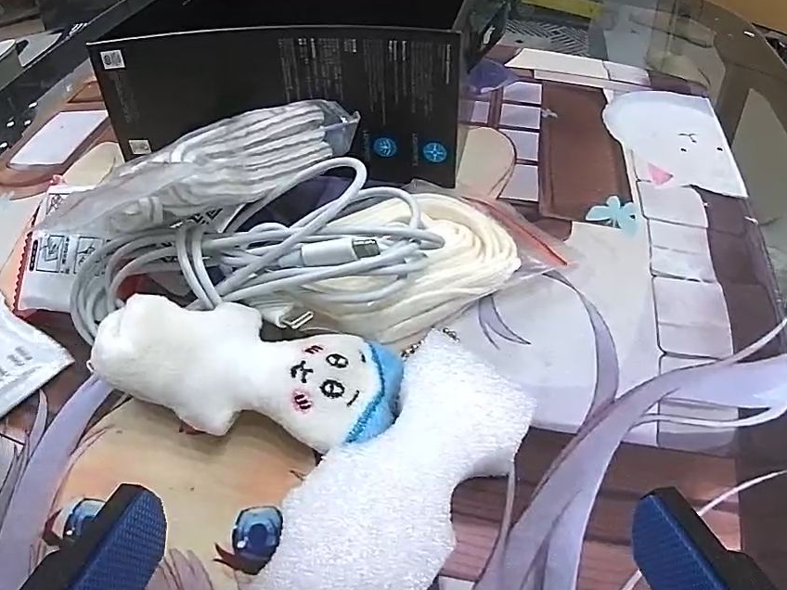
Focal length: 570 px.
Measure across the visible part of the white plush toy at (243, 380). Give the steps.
Physical size ≈ 3.2 cm
Endpoints: (230, 427), (261, 318)
Size in pixels = √((261 − 230)² + (427 − 318)²) = 113 px
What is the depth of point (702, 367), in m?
0.178
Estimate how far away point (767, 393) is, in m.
0.170
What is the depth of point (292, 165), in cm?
17.5
